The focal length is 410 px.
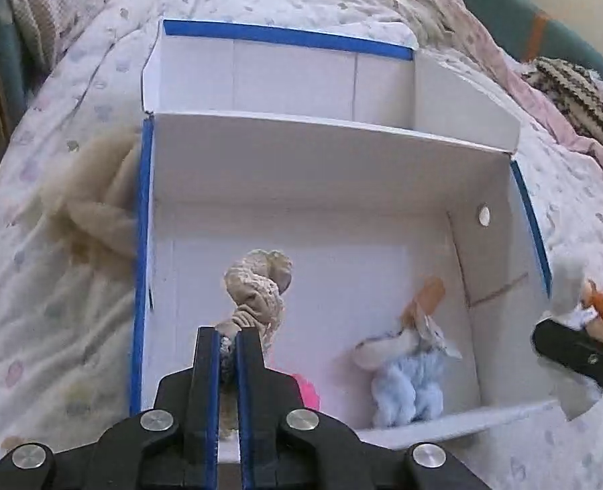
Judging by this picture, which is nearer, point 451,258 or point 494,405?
point 494,405

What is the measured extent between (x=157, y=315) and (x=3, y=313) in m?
0.146

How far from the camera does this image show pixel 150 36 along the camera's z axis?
0.632 metres

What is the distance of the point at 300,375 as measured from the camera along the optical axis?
1.145 ft

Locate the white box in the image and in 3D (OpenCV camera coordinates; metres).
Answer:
[325, 149], at (0.021, -0.078, 0.336)

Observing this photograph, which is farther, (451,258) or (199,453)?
(451,258)

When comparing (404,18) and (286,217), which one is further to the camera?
(404,18)

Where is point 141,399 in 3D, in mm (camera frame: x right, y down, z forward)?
(-85, 86, 203)

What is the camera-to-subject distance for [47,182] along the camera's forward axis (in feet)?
1.158

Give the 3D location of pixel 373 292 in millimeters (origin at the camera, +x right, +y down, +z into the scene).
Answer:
(72, 46, 404)

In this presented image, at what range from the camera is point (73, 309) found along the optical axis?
1.092 feet

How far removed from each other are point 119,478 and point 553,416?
488 mm

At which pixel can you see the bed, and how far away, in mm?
(30,310), 310 mm

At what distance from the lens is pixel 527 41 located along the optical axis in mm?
1168

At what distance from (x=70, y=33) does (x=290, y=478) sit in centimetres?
67.1

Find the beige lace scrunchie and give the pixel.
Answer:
[258,290]

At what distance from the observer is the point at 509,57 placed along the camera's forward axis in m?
1.228

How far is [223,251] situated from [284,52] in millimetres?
282

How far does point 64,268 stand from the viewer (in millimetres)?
350

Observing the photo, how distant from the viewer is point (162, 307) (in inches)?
13.43
